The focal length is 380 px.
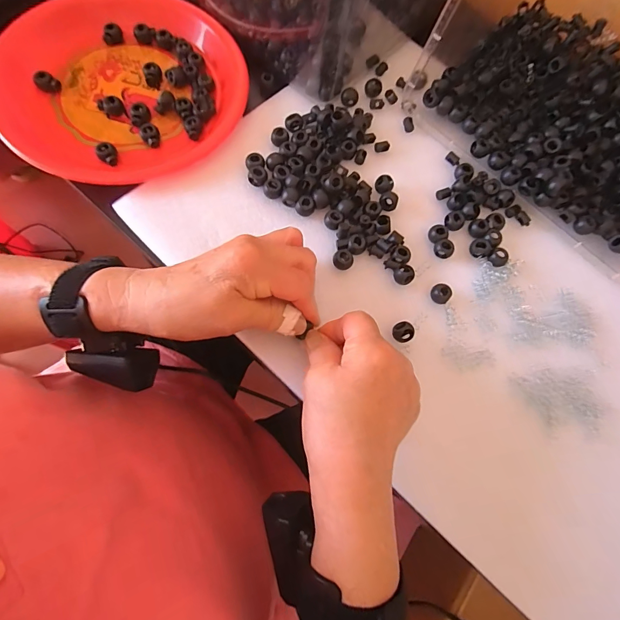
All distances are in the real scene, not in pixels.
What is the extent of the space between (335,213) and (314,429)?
0.197 metres

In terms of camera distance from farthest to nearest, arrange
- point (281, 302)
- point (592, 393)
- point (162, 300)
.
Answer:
point (592, 393) > point (281, 302) > point (162, 300)

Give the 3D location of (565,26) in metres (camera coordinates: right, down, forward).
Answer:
(0.252, -0.280, 0.379)

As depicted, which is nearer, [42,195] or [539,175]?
[539,175]

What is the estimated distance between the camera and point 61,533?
19.0 centimetres

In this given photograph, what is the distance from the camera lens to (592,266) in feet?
1.168

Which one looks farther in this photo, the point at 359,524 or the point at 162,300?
the point at 162,300

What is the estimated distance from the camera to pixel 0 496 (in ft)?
0.601

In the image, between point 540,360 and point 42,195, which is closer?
point 540,360

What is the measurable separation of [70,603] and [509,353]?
33.1 centimetres

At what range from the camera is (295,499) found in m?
0.270

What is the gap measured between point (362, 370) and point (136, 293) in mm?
155

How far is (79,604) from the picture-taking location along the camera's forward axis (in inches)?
6.79

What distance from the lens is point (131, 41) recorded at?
39.5cm

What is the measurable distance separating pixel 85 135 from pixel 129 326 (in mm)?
224

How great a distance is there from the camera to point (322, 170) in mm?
353

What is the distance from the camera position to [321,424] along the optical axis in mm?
221

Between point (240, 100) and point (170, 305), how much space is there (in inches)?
9.49

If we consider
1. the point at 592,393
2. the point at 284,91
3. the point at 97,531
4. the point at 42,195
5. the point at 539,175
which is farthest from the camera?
the point at 42,195

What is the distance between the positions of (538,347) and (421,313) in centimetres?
10.3

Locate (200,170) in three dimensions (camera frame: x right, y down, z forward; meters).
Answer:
(-0.098, -0.125, 0.340)

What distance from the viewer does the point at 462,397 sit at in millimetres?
309

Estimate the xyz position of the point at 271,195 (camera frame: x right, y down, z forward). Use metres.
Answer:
(-0.035, -0.105, 0.347)
